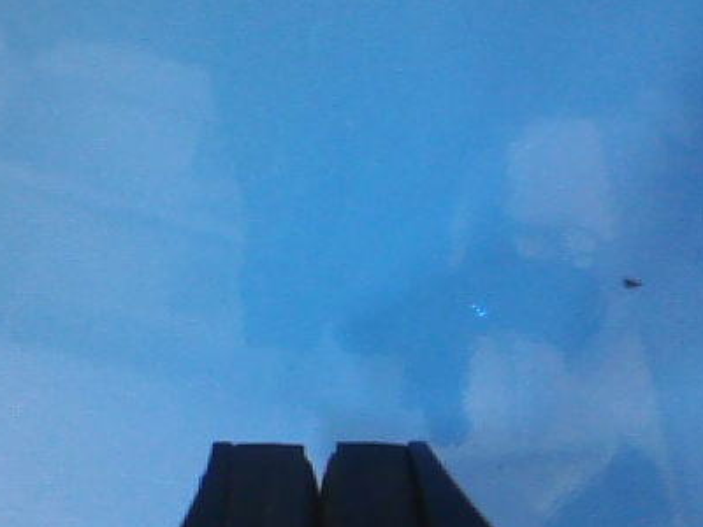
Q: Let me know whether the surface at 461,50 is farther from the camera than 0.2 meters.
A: no
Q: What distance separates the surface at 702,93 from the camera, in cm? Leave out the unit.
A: 12.9
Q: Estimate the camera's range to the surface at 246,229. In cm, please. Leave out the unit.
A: 13.7
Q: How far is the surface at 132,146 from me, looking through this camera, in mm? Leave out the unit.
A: 131
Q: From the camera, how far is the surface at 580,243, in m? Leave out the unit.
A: 0.139
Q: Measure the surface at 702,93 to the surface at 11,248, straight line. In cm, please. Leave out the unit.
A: 10.8
